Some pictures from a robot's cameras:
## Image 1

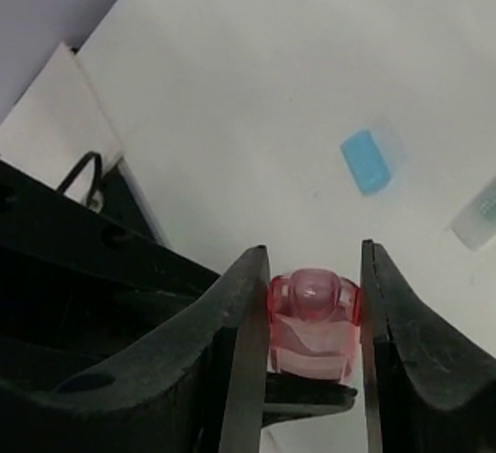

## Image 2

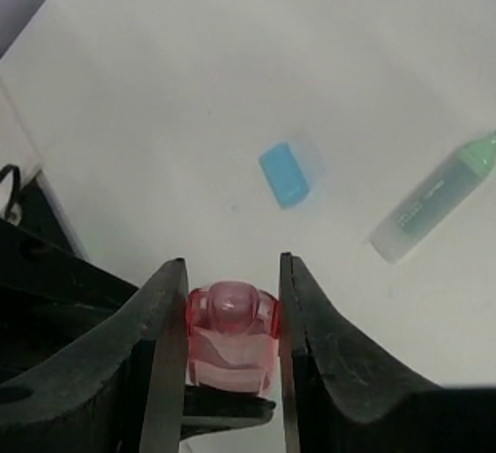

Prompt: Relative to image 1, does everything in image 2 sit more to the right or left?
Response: left

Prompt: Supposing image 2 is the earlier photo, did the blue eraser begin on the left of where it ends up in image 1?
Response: yes

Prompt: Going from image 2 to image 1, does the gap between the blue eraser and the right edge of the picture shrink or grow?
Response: shrink

